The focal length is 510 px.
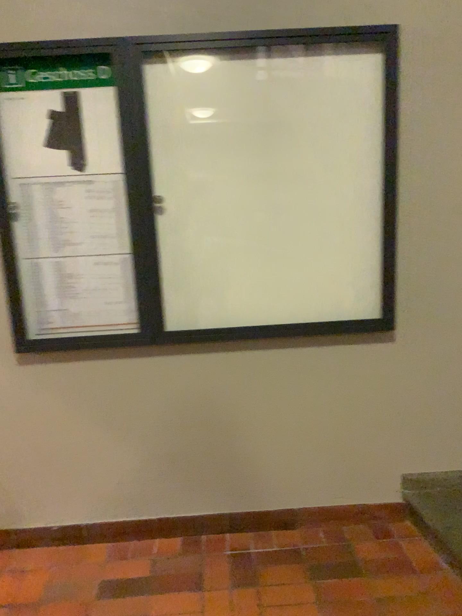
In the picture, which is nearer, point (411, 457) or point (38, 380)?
point (38, 380)

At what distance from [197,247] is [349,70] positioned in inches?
34.3

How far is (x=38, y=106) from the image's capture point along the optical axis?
6.19 feet

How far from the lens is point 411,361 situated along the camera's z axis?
214 cm

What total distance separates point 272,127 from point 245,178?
0.69ft

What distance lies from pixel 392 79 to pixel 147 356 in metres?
1.42

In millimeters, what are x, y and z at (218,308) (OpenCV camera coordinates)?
(-44, 27, 2061)

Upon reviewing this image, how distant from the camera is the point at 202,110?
6.27ft

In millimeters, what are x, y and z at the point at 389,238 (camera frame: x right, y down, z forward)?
(633, -249, 2029)

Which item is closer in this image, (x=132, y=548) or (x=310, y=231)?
(x=310, y=231)

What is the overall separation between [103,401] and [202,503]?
2.04 feet

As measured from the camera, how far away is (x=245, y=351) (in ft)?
6.88

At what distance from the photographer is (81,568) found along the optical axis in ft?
6.76

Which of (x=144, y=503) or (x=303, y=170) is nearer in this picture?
(x=303, y=170)

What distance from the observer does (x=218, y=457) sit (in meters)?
2.19

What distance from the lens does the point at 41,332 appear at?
205cm

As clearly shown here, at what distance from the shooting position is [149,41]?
1.86m

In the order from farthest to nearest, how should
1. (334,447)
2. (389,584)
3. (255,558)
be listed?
(334,447), (255,558), (389,584)

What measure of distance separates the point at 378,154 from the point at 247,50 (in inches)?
24.4

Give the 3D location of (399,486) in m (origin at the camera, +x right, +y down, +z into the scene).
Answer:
(0.73, 0.80, 2.21)

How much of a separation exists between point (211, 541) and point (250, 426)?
51cm

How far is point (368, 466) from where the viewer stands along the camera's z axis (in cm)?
222

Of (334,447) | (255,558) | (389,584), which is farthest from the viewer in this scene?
(334,447)
